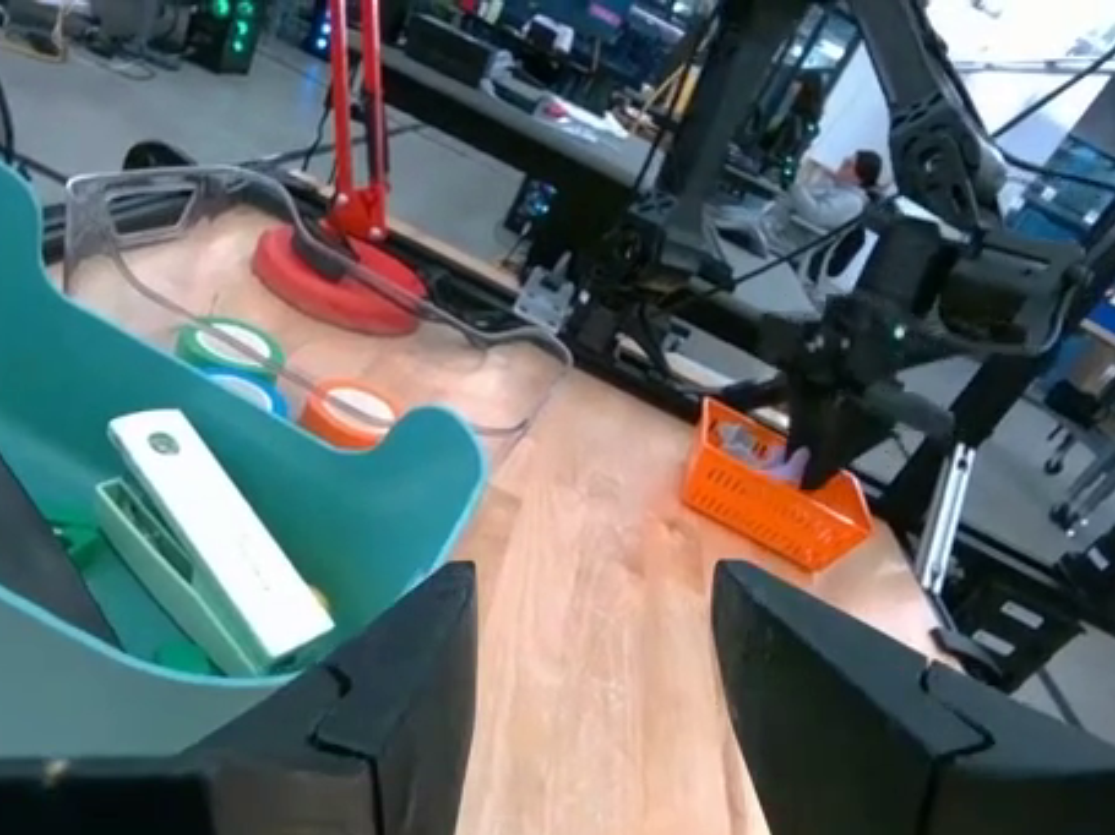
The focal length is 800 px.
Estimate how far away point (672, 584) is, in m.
0.530
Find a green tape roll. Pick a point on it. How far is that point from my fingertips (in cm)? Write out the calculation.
Where the fingertips would meet: at (592, 587), depth ≈ 11.0 cm
Green tape roll: at (214, 351), depth ≈ 46.3 cm
Ahead = object depth − fingertip depth = 46.3 − 11.0 = 35.3 cm
Right of the fingertips ≈ -18.8 cm
Down from the fingertips ≈ -7.6 cm
Distance = √(ahead² + right² + down²) = √(35.3² + (-18.8)² + (-7.6)²) = 40.7 cm
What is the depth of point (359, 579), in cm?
35.3
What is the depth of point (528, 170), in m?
1.055
